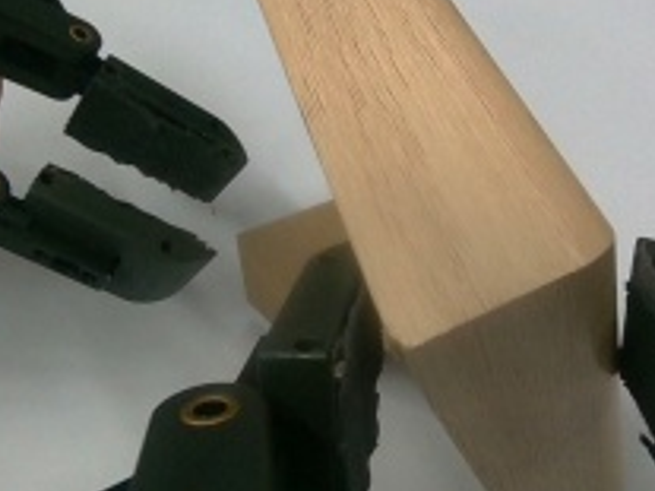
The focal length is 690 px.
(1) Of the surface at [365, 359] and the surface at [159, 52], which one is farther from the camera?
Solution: the surface at [159, 52]
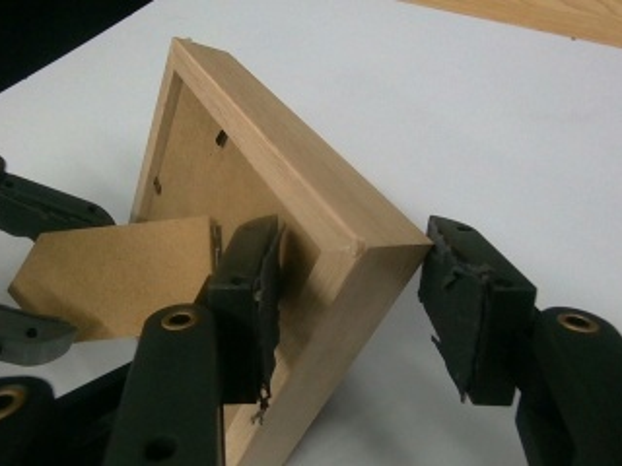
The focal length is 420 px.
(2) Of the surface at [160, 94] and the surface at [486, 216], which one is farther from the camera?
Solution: the surface at [486, 216]
